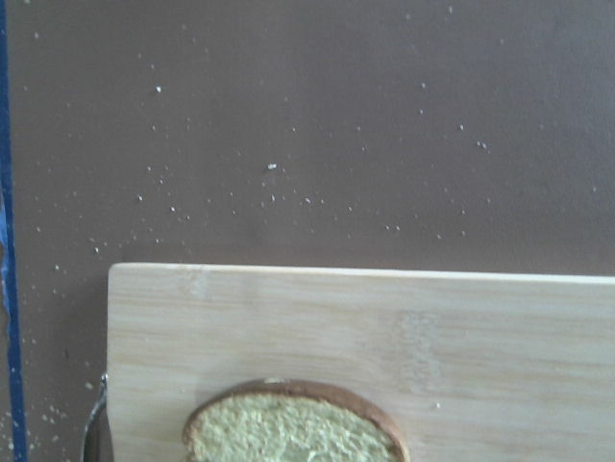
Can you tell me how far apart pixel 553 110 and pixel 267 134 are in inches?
5.49

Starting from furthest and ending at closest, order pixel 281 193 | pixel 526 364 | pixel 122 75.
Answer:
pixel 122 75, pixel 281 193, pixel 526 364

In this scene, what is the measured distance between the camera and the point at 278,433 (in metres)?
0.21

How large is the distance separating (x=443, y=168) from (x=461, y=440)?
0.422ft

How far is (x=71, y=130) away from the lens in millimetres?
265

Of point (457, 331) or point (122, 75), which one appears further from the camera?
point (122, 75)

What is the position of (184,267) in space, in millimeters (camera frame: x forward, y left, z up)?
(238, 67, -20)

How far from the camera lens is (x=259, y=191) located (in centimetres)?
23.8

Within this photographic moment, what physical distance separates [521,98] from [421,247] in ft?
0.28

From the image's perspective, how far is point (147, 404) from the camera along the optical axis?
243mm

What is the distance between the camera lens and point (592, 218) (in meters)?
0.20

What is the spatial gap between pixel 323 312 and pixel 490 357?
0.08 m

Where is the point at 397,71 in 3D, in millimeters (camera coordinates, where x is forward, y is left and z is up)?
(222, -44, 79)

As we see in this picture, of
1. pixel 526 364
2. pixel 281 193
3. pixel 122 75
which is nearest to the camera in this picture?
pixel 526 364

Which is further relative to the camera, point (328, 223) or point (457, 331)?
point (328, 223)

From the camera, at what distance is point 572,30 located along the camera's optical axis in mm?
204

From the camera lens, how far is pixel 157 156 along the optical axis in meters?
0.25

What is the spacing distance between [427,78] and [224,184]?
0.12m

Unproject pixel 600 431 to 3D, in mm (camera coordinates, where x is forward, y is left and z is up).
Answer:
(195, -129, -89)

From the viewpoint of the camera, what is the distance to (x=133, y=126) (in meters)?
0.26

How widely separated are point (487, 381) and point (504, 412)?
16mm

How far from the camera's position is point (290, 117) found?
9.22 inches
